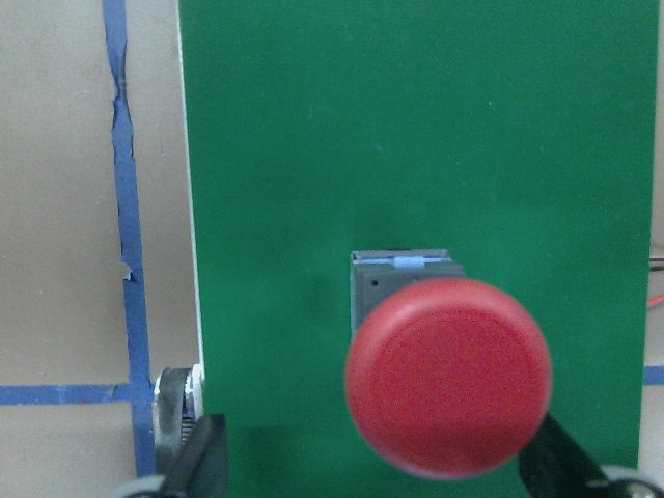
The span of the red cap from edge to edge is 1.7 inches.
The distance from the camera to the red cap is 3.9 inches.
